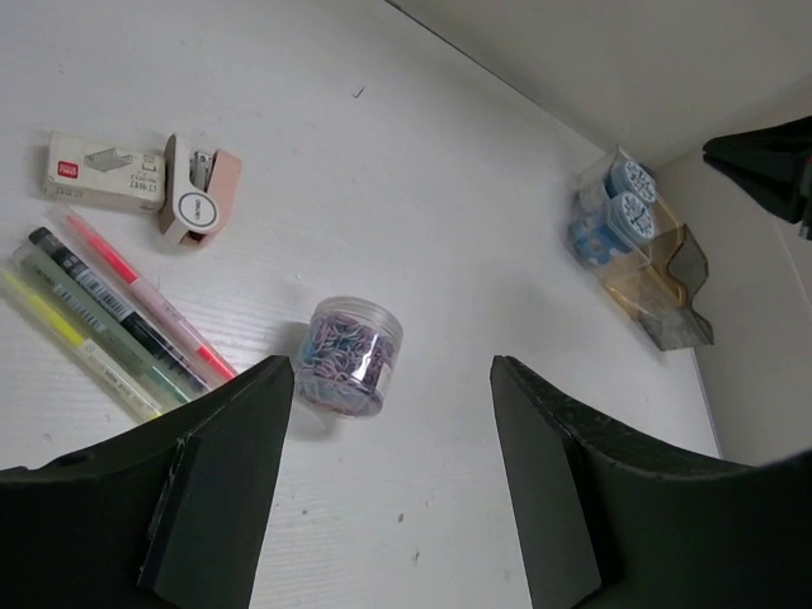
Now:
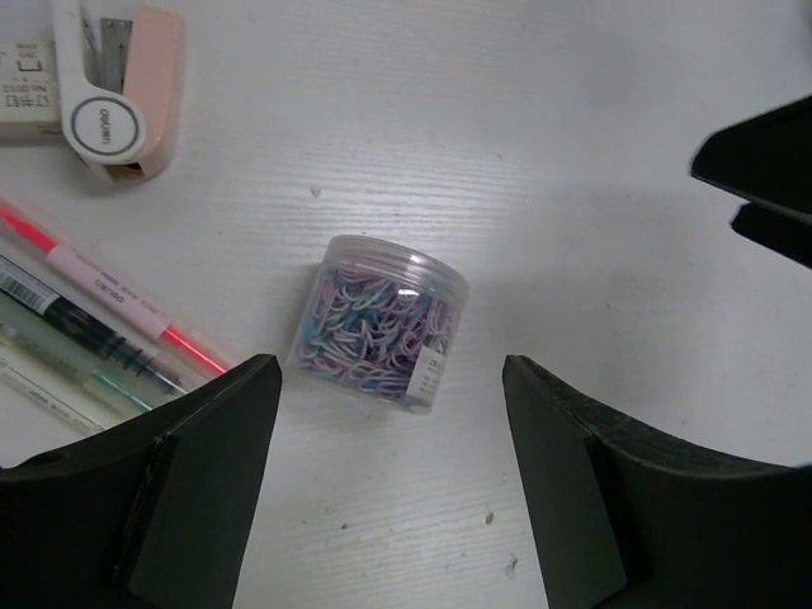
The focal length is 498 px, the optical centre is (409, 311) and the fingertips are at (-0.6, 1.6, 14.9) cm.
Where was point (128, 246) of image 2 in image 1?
[180, 288]
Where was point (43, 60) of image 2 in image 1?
[157, 166]
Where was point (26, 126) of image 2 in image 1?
[136, 200]
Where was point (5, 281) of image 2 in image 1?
[102, 293]
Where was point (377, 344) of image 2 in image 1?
[354, 362]
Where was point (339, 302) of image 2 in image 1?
[331, 334]
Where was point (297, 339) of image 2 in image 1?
[298, 357]
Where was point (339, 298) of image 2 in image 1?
[331, 332]
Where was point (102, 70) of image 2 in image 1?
[193, 178]
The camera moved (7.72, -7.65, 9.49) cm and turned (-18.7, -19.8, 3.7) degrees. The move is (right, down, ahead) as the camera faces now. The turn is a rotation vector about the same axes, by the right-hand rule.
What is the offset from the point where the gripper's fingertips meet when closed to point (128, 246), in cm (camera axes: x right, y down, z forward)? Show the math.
Match in image 1: (180, 288)
Lens distortion: small
Corrected for the turn = (180, 288) rotated by (18.7, 19.8, -3.7) degrees = (353, 135)
Disparity in x = 353 − 128 = 225 px
Pixels from centre = 353 − 409 = -56 px
Depth = (focal length × move right − pixels from centre × move ahead) ÷ disparity = (498 × 7.72 − (-56) × 9.49) ÷ 225 = (3844.56 − (-531.44)) ÷ 225 = 4376 ÷ 225 = 19.4 cm
Right of the camera ≈ -11.1 cm
Down from the camera ≈ -2.6 cm
From the fingertips = (right, down, depth) − fingertips = (-11.1, -2.6, 19.4) − (-0.6, 1.6, 14.9) = (-10.5, -4.2, 4.5) cm
Is that point where the fingertips would close? no
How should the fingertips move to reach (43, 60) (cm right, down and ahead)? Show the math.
Match in image 1: (157, 166)
Lens distortion: small
Corrected for the turn = (157, 166) rotated by (18.7, 19.8, -3.7) degrees = (313, 6)
Disparity in x = 313 − 43 = 270 px
Pixels from centre = 313 − 409 = -96 px
Depth = (focal length × move right − pixels from centre × move ahead) ÷ disparity = (498 × 7.72 − (-96) × 9.49) ÷ 270 = (3844.56 − (-911.04)) ÷ 270 = 4755.6 ÷ 270 = 17.6 cm
Right of the camera ≈ -13.1 cm
Down from the camera ≈ -9.0 cm
From the fingertips = (right, down, depth) − fingertips = (-13.1, -9.0, 17.6) − (-0.6, 1.6, 14.9) = (-12.5, -10.6, 2.7) cm
Is that point where the fingertips would close? no
